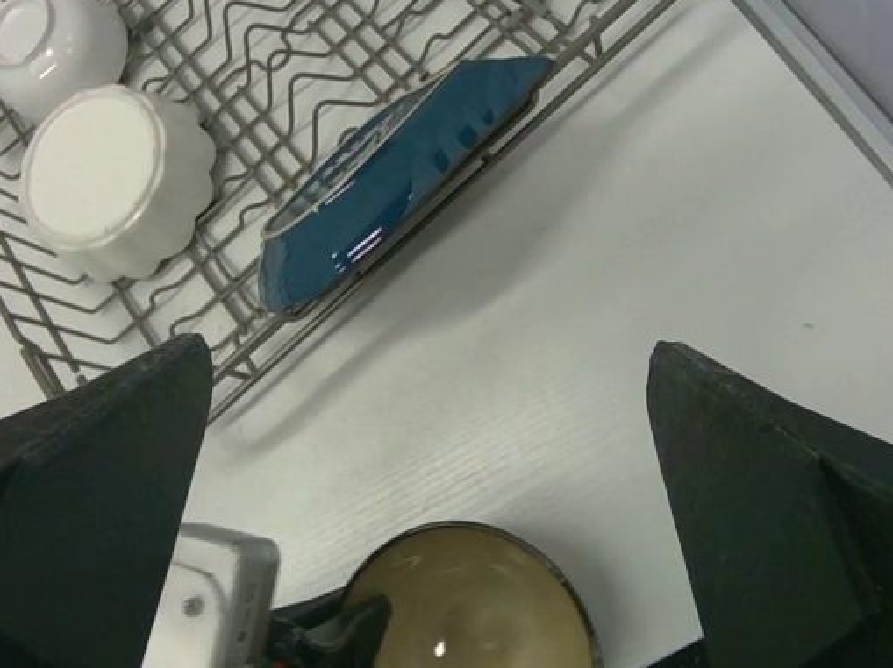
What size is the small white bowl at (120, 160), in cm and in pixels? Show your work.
True span ≈ 12.2 cm
Edge pixels: (72, 263), (159, 99)
Apparent span = sqrt((159 - 72)^2 + (263 - 99)^2) = 186 px
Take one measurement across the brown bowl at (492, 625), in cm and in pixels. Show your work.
True span ≈ 11.6 cm
Edge pixels: (344, 602), (579, 602)
Apparent span = 579 - 344 = 235 px
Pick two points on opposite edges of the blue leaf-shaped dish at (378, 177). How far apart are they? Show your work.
True span ≈ 17.3 cm
Edge pixels: (260, 290), (499, 60)
Apparent span = sqrt((499 - 260)^2 + (290 - 60)^2) = 332 px
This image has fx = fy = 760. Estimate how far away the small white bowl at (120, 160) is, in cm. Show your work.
Distance = focal length * true span / apparent span = 760 * 12.2 / 186 = 49.8 cm
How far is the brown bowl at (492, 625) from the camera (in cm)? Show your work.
Distance = focal length * true span / apparent span = 760 * 11.6 / 235 = 37.5 cm
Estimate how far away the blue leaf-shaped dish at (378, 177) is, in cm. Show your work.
Distance = focal length * true span / apparent span = 760 * 17.3 / 332 = 39.6 cm
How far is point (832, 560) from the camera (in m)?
0.080
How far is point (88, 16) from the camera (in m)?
0.555
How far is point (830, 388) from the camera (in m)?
0.393
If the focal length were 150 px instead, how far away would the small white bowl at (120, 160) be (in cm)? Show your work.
Distance = focal length * true span / apparent span = 150 * 12.2 / 186 = 9.8 cm
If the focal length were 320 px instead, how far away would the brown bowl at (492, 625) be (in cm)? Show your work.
Distance = focal length * true span / apparent span = 320 * 11.6 / 235 = 15.8 cm
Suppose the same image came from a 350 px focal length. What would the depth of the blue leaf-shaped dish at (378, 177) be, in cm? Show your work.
Distance = focal length * true span / apparent span = 350 * 17.3 / 332 = 18.2 cm
